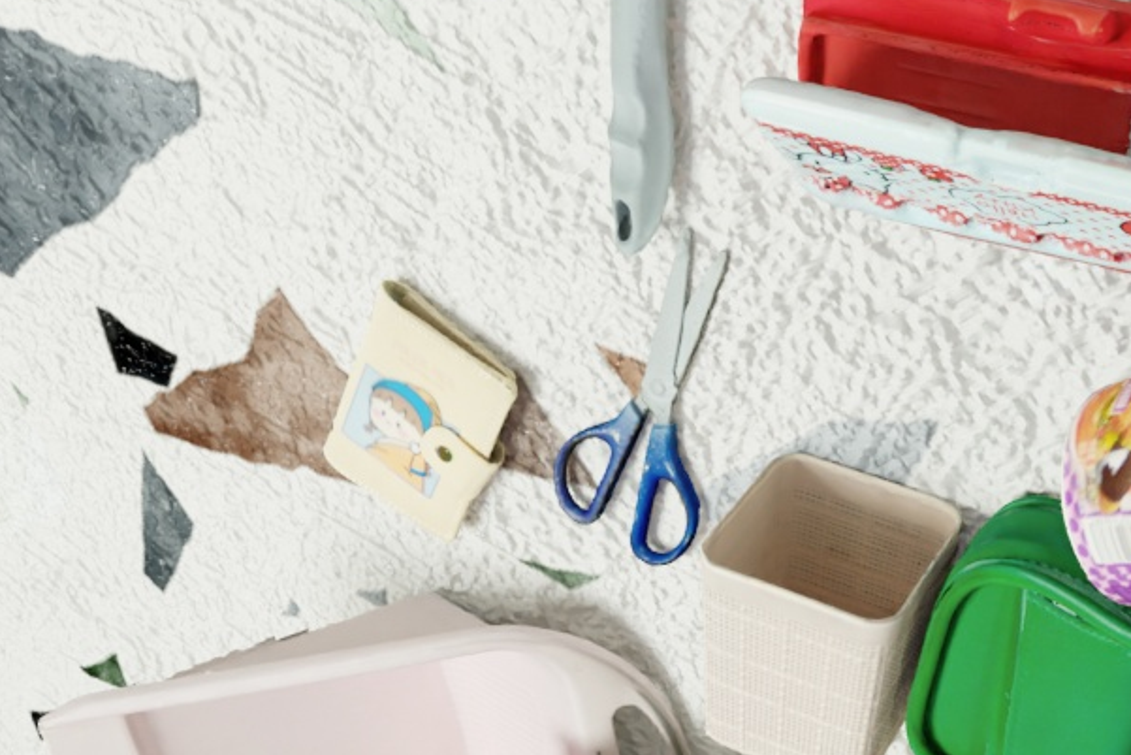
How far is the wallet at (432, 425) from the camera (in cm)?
82.6
